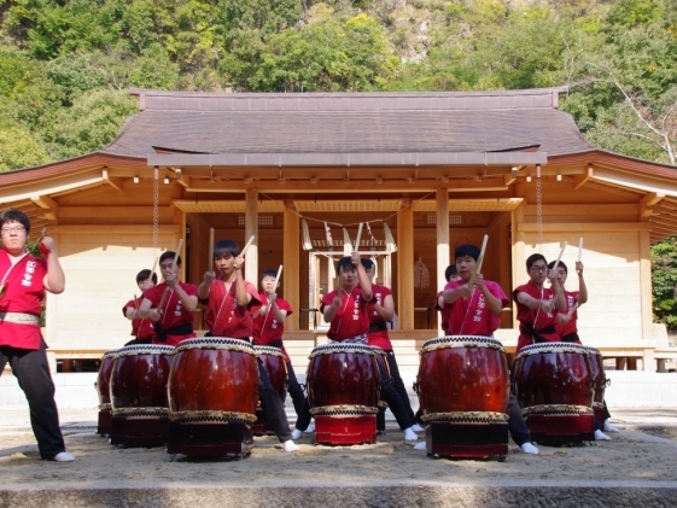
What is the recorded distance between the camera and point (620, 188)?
13.4m

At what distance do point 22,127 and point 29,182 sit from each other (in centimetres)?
2816

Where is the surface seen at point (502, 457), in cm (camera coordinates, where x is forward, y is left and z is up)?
(532, -101, -126)

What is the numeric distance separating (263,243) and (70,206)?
5.27 metres

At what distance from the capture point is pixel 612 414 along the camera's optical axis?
999 centimetres

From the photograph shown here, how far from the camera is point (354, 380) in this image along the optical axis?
6316 mm

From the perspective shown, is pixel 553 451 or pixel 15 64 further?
pixel 15 64

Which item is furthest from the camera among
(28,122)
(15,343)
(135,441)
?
(28,122)

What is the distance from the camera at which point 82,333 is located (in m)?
13.8

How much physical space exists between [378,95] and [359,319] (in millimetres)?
10646

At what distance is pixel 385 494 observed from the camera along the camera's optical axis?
3.75 metres

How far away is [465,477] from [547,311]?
7.71ft

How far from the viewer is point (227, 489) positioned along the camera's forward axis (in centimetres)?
375

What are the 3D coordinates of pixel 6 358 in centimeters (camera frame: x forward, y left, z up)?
(543, 208, -66)

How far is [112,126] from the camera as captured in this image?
35.4 metres

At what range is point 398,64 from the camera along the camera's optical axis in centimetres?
5237

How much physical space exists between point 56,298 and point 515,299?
9.30m

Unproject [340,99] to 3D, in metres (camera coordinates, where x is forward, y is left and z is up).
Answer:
(16.80, -0.05, 3.02)

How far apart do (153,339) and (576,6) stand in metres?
61.1

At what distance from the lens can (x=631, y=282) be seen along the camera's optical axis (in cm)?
1378

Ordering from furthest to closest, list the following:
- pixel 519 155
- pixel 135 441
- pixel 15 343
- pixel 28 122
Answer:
pixel 28 122 > pixel 519 155 > pixel 135 441 > pixel 15 343

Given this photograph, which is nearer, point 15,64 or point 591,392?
point 591,392

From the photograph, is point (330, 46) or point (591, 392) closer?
point (591, 392)
